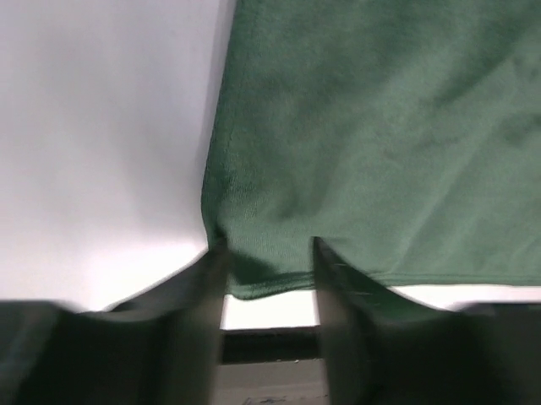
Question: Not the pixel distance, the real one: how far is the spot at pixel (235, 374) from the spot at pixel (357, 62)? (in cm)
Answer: 22 cm

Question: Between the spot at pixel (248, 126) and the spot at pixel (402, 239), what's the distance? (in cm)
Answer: 11 cm

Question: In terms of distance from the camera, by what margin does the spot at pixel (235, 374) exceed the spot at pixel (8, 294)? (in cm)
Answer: 8 cm

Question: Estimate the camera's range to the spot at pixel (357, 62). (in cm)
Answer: 12 cm

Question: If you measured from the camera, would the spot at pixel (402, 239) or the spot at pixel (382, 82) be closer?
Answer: The spot at pixel (382, 82)

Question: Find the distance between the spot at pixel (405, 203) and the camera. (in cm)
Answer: 16 cm

